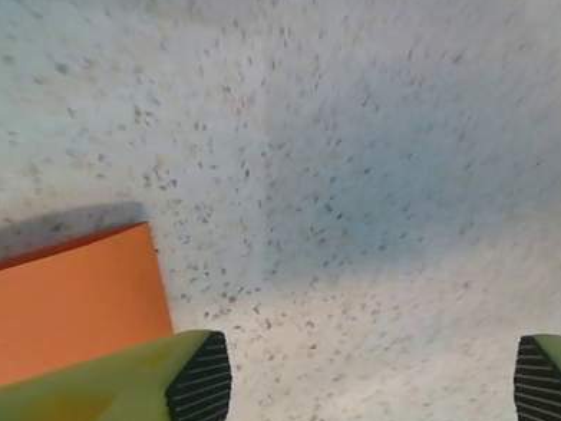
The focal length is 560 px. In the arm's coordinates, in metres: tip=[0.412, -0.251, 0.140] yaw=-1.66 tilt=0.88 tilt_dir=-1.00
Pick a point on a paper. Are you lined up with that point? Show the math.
Paper: pixel (22, 312)
Where the gripper would land if it went straight down: (110, 260)
Gap right in the picture ~ -0.026 m
Gap up in the picture ~ -0.013 m
Picture right, in the arm's axes = (cos(yaw), sin(yaw)) = (cos(-1.66), sin(-1.66)) = (-0.089, -0.996)
Picture up, in the arm's axes = (-sin(yaw), cos(yaw)) = (0.996, -0.089)
Move = gap right * picture right + gap up * picture up = -0.026 * (-0.089, -0.996) + (-0.013) * (0.996, -0.089) = (-0.011, 0.027) m
Goal = tip + move = (0.412, -0.251) + (-0.011, 0.027) = (0.401, -0.224) m
Distance to move = sqrt((-0.011)**2 + 0.027**2) = 0.029 m
Lined up (within 0.02 m)? 0.029 >= 0.02, so no
